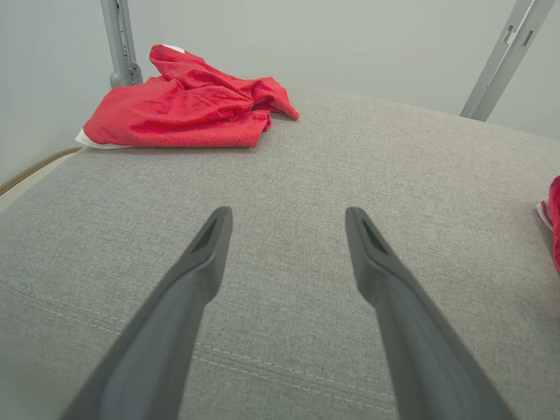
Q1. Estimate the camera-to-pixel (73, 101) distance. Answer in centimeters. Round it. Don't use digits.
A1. sixty-three centimetres

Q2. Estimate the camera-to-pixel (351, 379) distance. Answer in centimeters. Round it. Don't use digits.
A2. eighteen centimetres

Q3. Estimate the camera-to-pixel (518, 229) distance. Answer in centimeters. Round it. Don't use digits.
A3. twenty-six centimetres

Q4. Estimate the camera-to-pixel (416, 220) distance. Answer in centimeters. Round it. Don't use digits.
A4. twenty-five centimetres

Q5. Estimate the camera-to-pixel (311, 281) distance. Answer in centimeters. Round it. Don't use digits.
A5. twenty-one centimetres

